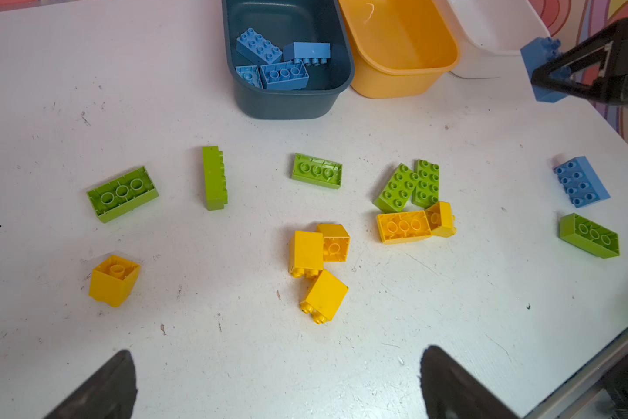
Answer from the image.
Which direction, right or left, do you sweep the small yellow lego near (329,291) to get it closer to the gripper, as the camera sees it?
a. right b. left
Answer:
b.
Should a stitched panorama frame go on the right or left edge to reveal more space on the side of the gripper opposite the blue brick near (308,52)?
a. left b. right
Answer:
a.
